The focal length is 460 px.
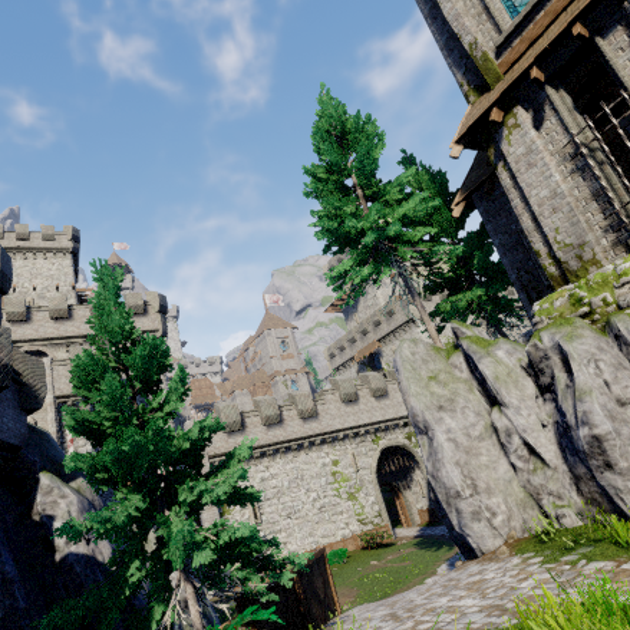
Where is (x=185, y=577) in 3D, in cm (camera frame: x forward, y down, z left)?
(993, 593, 294)

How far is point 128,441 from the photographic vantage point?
30.5 feet

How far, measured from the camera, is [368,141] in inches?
698

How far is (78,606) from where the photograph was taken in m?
8.92

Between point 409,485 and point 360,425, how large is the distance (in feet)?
26.0

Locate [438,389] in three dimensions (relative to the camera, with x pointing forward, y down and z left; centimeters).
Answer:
(1379, 222, -351)

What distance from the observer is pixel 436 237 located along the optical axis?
70.4 feet

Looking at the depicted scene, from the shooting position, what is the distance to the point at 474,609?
23.5ft

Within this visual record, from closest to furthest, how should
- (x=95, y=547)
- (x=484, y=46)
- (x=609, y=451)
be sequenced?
1. (x=609, y=451)
2. (x=95, y=547)
3. (x=484, y=46)

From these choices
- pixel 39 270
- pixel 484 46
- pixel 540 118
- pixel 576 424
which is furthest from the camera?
pixel 39 270

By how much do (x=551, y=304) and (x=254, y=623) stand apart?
411 inches

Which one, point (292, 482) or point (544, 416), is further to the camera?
point (292, 482)

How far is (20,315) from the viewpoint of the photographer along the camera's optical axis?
1306 inches

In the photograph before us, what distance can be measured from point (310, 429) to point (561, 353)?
25.2m

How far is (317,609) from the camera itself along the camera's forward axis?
12902mm

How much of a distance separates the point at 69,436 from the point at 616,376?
2949cm

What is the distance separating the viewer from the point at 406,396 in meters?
14.0

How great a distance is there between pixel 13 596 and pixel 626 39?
63.8 ft

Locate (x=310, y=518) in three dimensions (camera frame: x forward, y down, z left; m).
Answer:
(31.73, 14.26, 0.44)

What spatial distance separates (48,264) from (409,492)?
43.9 m

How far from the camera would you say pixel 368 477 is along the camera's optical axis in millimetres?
35172

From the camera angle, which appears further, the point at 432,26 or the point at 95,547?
the point at 432,26

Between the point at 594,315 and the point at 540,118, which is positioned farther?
the point at 540,118
